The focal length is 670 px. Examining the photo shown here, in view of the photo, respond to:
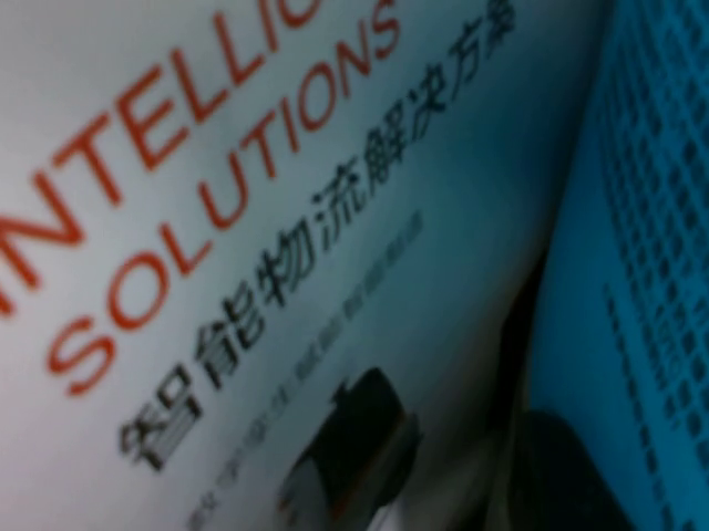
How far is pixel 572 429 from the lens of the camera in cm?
10.4

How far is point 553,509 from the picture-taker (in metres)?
0.080

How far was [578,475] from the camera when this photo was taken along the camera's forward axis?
0.290 ft

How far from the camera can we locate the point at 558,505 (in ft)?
0.266

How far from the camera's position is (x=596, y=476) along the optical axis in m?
0.088

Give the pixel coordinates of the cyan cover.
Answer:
(654, 221)

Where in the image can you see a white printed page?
[278, 221]

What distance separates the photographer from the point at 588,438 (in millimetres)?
102
